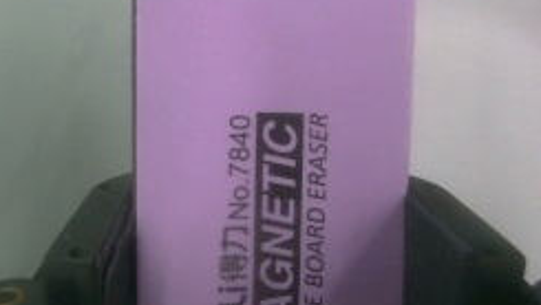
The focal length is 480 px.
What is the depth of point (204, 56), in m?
0.082
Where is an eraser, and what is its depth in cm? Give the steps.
Pixel: (277, 9)
Edge pixels: (138, 186), (405, 186)
Size in pixels = 405 − 138 = 267 px
Physical size ≈ 4.8 cm
Distance = focal length × physical size / size in pixels = 480 × 4.8 / 267 = 8.6 cm
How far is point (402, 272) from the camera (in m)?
0.087
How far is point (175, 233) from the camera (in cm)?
8.3
